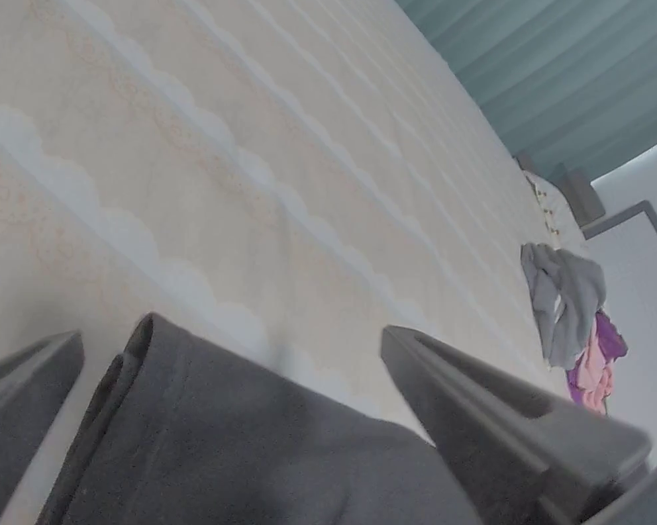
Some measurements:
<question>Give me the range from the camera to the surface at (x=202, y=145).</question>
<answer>144 mm</answer>
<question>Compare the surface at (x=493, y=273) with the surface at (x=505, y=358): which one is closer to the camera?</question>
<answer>The surface at (x=505, y=358)</answer>
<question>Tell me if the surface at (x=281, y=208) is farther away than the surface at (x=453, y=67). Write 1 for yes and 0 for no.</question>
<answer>0</answer>
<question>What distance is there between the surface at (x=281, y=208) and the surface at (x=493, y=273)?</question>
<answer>346 mm</answer>
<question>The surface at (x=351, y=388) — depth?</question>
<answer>175 mm</answer>
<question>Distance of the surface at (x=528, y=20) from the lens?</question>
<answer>1140 mm</answer>
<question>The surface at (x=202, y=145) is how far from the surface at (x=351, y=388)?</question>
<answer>138 mm</answer>
